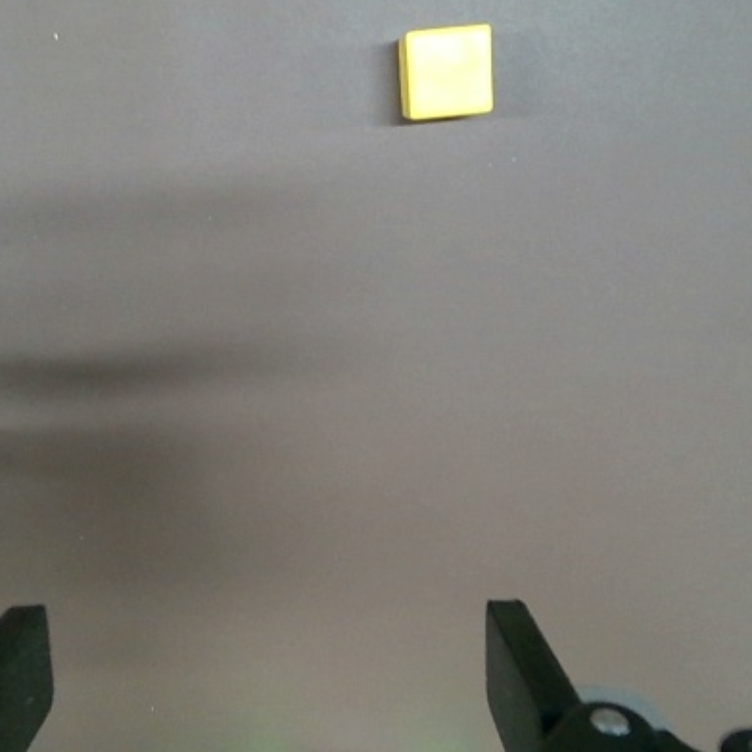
Prompt: How far in front of the end effector tip, along its axis, is the block? Answer in a sentence.
Response: Projected onto the approach axis, the distance from the fingertips to the block comes to 12.1 inches.

Prompt: The block — how much sideways and how much up or down to line up? Answer in a sentence.
Response: The end effector points straight at the block after shifting 3.6 inches right and 7.5 inches up.

